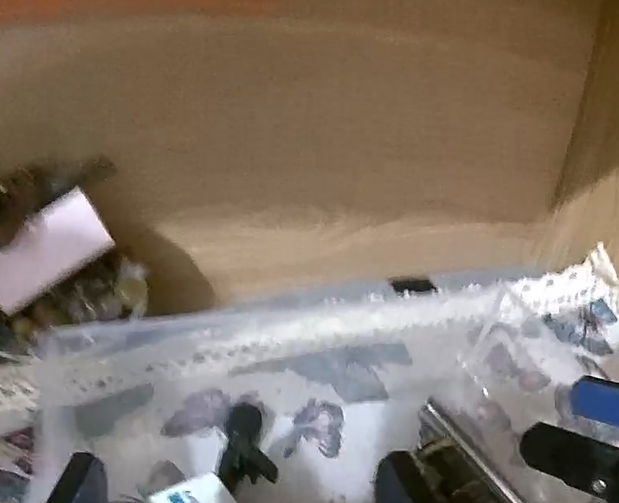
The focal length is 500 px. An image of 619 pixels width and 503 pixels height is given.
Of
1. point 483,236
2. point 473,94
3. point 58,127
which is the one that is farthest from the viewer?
point 483,236

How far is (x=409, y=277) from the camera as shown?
0.454 meters

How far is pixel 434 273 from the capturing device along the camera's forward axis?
0.466m

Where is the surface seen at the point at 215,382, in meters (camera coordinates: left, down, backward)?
(0.055, 0.076, -0.281)

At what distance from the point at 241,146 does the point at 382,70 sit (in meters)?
0.117

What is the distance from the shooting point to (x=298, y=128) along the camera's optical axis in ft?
1.123

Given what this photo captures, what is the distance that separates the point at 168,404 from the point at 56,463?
119 mm

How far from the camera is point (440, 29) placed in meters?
0.342

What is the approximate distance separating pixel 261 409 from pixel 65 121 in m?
0.210

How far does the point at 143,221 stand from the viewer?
327 mm

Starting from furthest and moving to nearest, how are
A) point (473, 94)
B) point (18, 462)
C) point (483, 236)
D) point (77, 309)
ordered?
point (483, 236), point (473, 94), point (77, 309), point (18, 462)

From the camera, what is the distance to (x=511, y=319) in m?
0.389

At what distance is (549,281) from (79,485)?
0.436 meters

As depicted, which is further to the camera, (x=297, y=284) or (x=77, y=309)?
(x=297, y=284)

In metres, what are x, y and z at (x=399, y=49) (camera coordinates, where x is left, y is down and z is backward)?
(-0.068, -0.148, -0.339)

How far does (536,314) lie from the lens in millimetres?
400

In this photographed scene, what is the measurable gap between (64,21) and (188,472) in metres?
0.261

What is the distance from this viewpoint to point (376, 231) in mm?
417

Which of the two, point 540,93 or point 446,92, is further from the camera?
point 540,93

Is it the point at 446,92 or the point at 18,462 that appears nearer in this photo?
the point at 18,462

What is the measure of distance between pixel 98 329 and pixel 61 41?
0.174 m

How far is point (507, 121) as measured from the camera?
411mm

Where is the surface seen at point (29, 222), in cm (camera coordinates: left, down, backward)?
(14.1, -1.9, -22.5)
